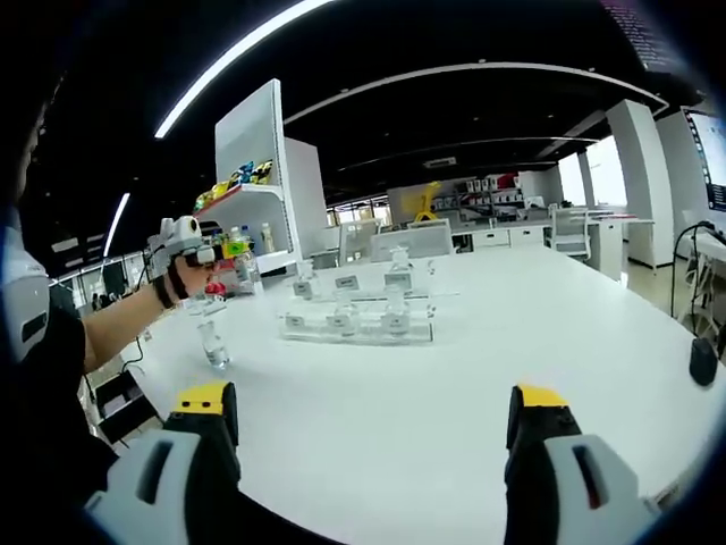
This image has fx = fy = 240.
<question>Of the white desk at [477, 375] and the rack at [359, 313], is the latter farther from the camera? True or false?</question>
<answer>True.</answer>
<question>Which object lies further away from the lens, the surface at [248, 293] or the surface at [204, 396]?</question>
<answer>The surface at [248, 293] is further away.</answer>
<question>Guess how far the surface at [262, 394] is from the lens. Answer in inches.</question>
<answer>The depth is 11.8 inches.</answer>
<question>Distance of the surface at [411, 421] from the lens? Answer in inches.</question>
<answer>Close to 8.8 inches.</answer>
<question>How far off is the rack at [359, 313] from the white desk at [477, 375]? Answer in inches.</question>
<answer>It comes to 9.7 inches.</answer>
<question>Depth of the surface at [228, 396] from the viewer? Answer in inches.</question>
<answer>The depth is 3.3 inches.</answer>
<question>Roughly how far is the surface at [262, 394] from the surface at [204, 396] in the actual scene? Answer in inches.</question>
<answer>Estimated: 11.2 inches.</answer>
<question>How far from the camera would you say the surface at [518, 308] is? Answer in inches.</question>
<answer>About 17.0 inches.</answer>
